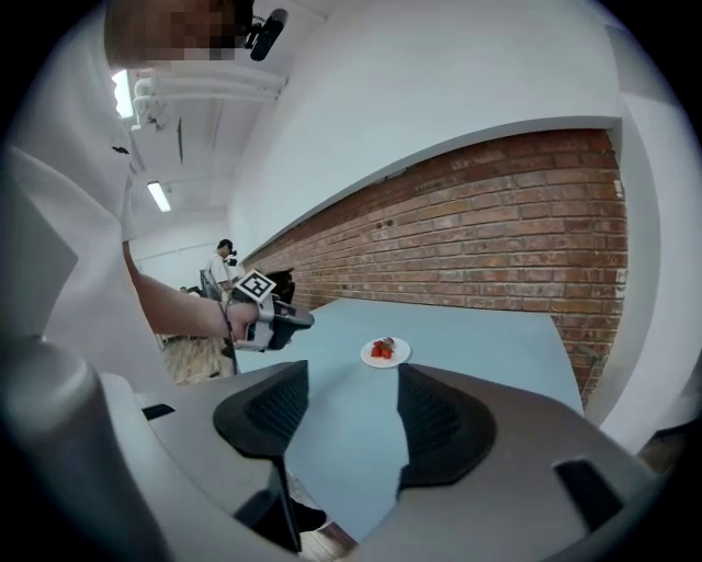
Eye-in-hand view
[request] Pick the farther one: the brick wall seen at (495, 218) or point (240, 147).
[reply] Point (240, 147).
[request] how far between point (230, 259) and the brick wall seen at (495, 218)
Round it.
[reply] 8ft.
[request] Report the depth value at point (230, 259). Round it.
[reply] 6ft.
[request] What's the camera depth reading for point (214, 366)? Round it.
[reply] 6ft.
